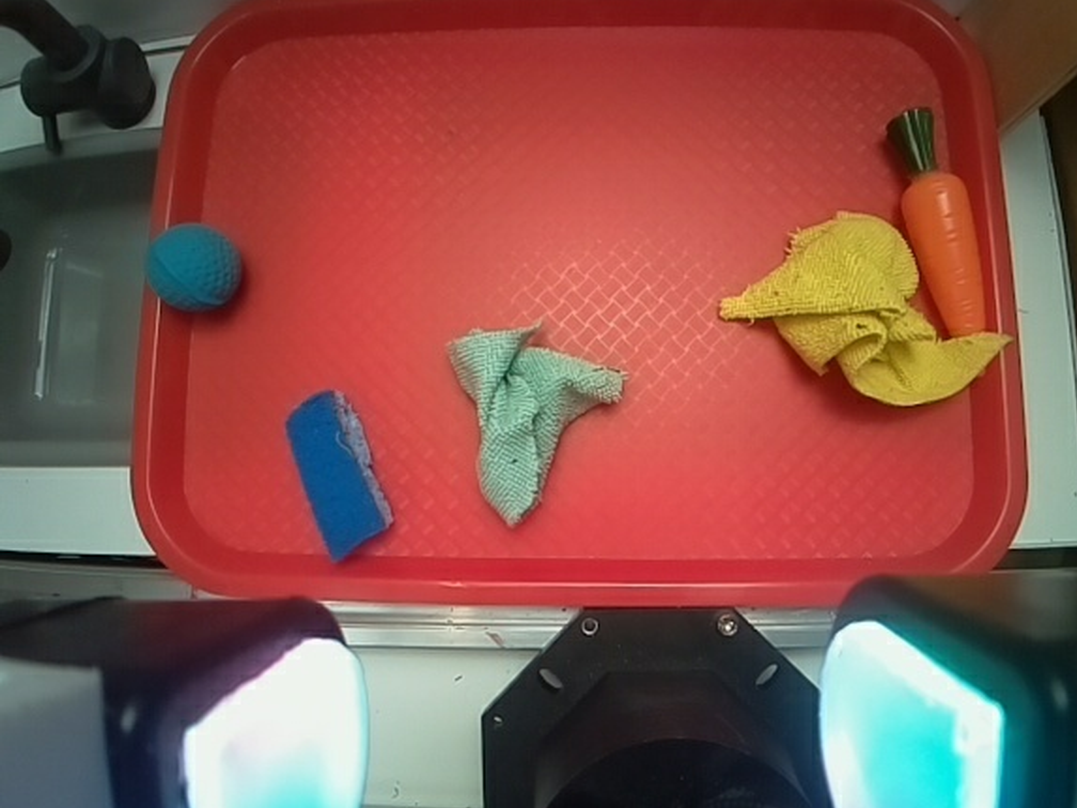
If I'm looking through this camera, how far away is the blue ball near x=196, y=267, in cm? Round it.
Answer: roughly 29 cm
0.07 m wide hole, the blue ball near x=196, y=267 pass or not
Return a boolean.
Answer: true
